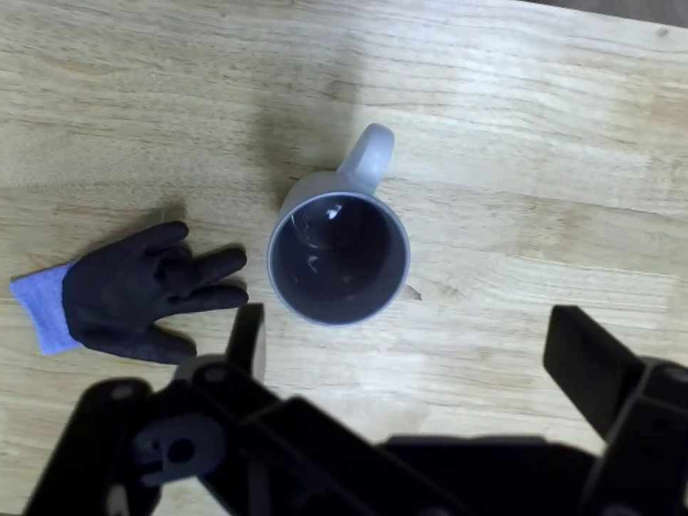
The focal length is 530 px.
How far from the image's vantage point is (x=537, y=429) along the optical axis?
517 millimetres

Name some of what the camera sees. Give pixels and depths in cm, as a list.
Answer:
- blue cuff (48,308): 42.8 cm

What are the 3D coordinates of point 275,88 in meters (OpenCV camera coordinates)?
(-0.052, -0.128, 0.396)

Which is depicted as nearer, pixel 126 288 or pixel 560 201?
pixel 126 288

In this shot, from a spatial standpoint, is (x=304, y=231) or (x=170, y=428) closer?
(x=170, y=428)

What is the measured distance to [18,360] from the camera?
446mm

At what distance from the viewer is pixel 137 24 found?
0.373 m

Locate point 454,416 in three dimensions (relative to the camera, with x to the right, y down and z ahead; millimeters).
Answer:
(104, 150, 504)

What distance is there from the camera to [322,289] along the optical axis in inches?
14.36

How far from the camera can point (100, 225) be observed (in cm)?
41.5

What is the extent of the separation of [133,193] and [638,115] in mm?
402

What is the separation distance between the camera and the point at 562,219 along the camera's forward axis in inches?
17.71

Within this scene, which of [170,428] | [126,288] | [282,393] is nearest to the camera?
[170,428]

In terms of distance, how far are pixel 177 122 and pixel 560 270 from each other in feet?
1.117

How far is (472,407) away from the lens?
50.2cm

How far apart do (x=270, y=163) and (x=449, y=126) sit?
14.3 centimetres

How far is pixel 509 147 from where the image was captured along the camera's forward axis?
0.427 meters

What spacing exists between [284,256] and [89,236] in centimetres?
18.0
